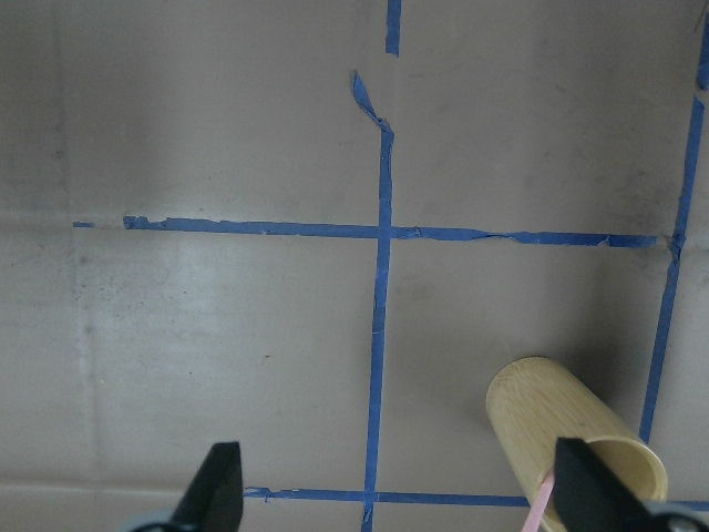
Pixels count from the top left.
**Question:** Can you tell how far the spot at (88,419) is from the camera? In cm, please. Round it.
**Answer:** 44 centimeters.

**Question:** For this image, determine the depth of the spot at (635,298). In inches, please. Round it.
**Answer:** 17 inches.

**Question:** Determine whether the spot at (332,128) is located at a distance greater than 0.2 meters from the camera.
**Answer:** Yes.

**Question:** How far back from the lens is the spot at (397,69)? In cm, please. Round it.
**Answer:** 38 centimeters.

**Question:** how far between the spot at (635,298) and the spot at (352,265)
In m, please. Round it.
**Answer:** 0.23 meters.

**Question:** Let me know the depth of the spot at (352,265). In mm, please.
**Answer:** 415 millimeters.

